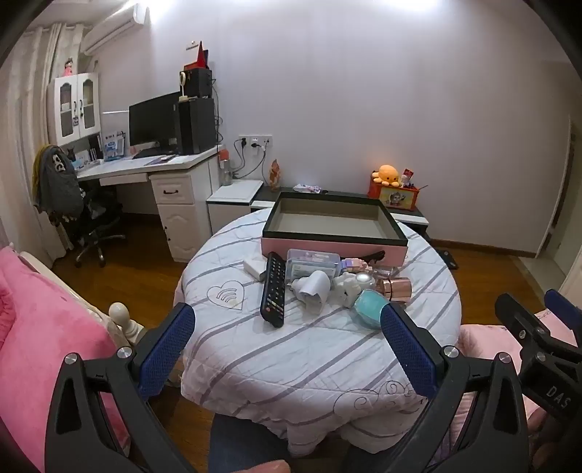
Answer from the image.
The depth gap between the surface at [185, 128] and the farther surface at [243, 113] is 9.1 inches.
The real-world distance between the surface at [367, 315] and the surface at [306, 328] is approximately 3.6 inches.
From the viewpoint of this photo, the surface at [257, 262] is 16.1 inches away.
